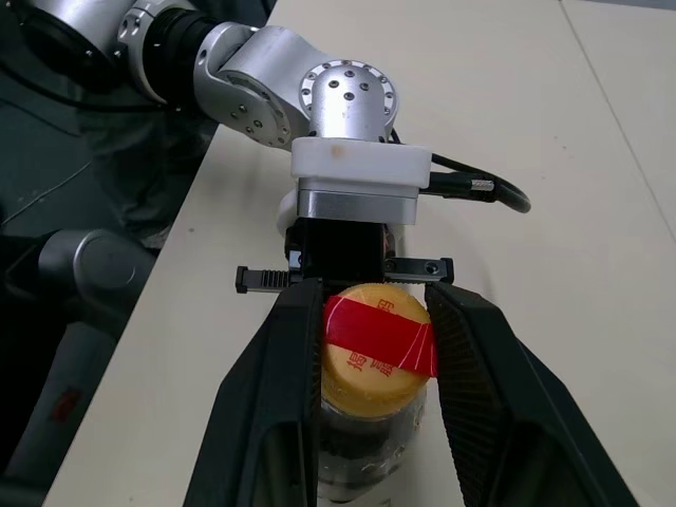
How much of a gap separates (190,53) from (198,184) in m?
0.117

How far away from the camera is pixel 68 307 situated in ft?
1.224

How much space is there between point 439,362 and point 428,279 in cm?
9.2

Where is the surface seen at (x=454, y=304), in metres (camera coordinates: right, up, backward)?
(0.024, -0.010, -0.083)

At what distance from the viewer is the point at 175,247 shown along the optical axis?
302 mm

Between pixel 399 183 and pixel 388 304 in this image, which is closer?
pixel 388 304

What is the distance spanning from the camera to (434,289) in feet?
0.313

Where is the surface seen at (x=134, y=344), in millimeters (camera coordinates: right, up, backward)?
(-121, -56, -252)

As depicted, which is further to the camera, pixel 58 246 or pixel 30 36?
pixel 58 246

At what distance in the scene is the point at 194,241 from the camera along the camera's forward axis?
30.3 cm

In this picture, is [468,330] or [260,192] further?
[260,192]

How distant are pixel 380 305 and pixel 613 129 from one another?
40.6cm

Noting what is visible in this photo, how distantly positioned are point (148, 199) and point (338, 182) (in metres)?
0.992

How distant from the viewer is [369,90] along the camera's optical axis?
20.1cm

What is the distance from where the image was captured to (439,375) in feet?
0.291

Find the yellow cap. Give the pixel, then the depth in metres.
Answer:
(372,370), 0.086 metres

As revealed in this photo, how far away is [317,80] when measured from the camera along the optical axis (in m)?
0.207

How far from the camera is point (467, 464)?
2.90 inches
